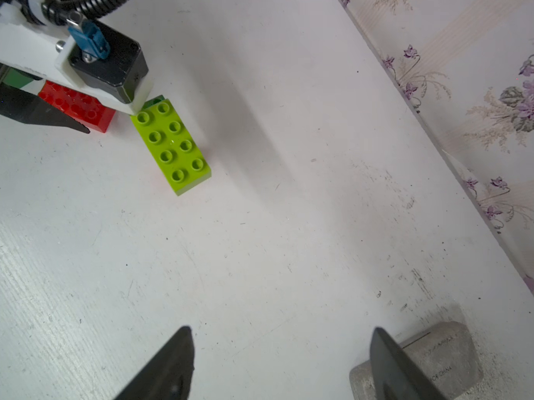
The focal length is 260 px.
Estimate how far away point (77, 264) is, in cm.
26.8
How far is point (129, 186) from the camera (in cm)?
29.3
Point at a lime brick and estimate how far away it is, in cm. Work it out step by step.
Position in the image: (161, 128)
Edge pixels: (152, 155), (189, 133)
Apparent size = √((189 - 152)² + (155 - 133)²) = 43 px
Actual size ≈ 3.3 cm
Depth = focal length × actual size / apparent size = 260 × 3.3 / 43 = 20.0 cm
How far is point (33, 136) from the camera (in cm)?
28.0
